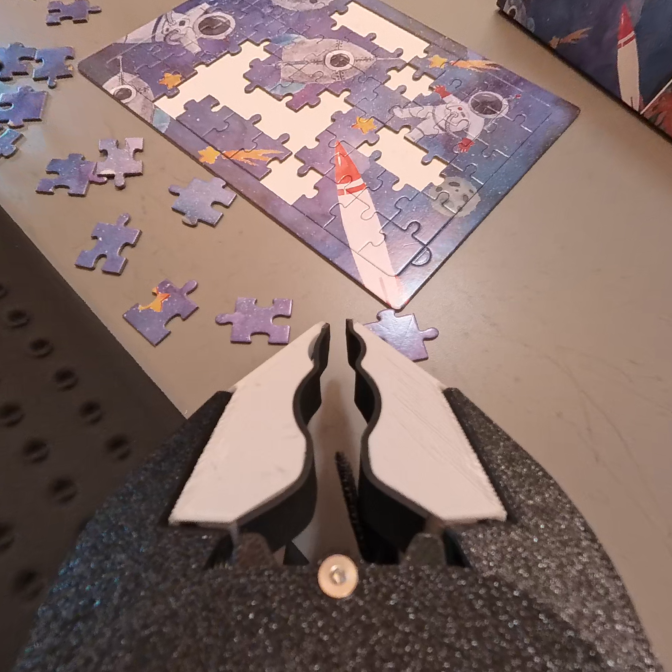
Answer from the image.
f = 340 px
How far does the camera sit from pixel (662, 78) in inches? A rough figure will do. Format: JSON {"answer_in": 9}
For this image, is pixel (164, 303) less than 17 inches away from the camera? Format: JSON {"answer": true}
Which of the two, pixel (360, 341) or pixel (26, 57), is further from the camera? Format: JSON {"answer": "pixel (26, 57)"}
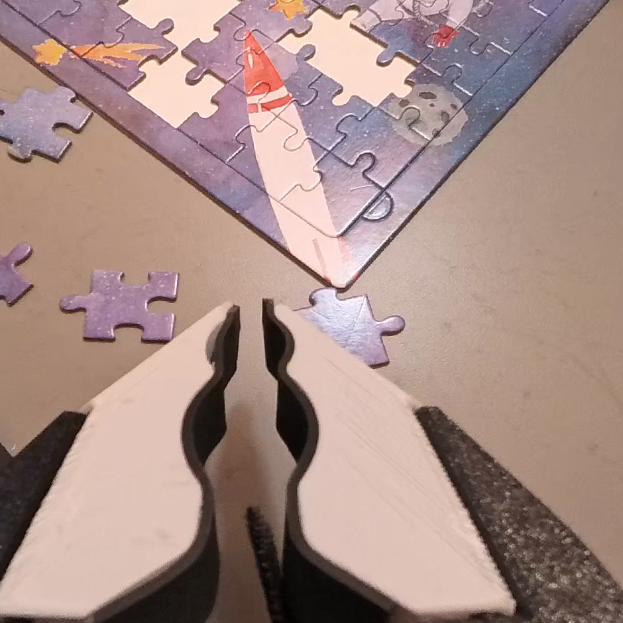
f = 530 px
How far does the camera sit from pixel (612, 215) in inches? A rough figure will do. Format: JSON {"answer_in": 9}
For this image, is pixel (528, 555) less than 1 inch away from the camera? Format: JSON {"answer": false}
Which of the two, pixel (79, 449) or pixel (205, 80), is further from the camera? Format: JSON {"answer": "pixel (205, 80)"}
